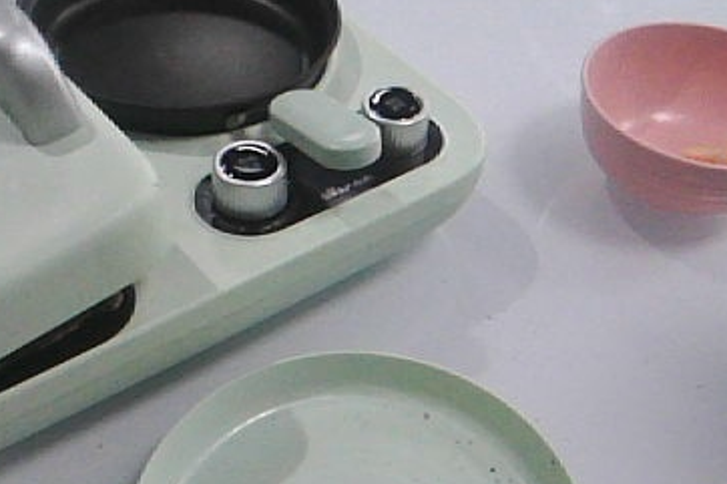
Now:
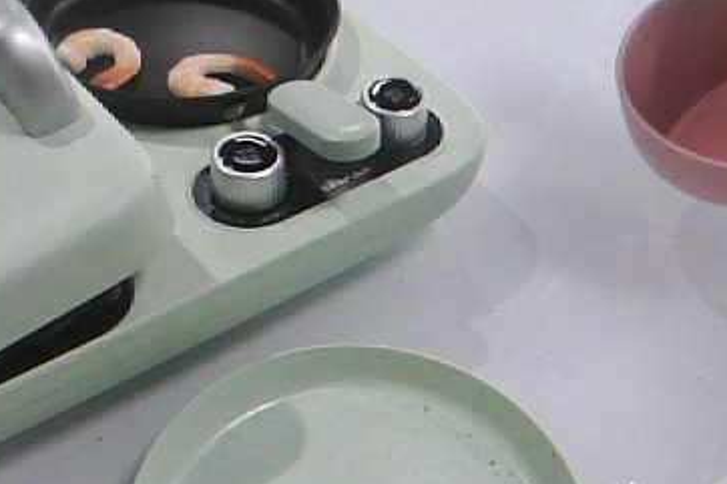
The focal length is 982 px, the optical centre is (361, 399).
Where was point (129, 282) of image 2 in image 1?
[131, 289]
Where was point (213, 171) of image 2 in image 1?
[215, 180]
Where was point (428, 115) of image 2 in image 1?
[429, 124]
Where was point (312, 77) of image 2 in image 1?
[313, 86]
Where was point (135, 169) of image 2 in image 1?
[137, 177]
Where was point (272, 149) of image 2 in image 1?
[273, 158]
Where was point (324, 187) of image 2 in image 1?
[325, 196]
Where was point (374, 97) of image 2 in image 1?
[375, 106]
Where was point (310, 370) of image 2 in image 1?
[311, 377]
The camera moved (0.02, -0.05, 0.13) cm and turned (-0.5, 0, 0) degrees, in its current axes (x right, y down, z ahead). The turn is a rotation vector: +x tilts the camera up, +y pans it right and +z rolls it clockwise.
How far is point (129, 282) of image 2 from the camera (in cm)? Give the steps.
Same point in image 1: (131, 289)
Lens distortion: small
With the camera's turn undone = (131, 289) rotated by (0.5, 0, 0) degrees = (131, 280)
Disparity in x = 131 - 129 = 2 px, too small to triangulate
Depth by eye ~ 40.8 cm
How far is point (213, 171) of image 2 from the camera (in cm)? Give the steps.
Same point in image 1: (215, 180)
Lens distortion: small
With the camera's turn undone = (215, 180) rotated by (0.5, 0, 0) degrees = (215, 171)
Disparity in x = 215 - 213 = 2 px, too small to triangulate
Depth by eye ~ 43.1 cm
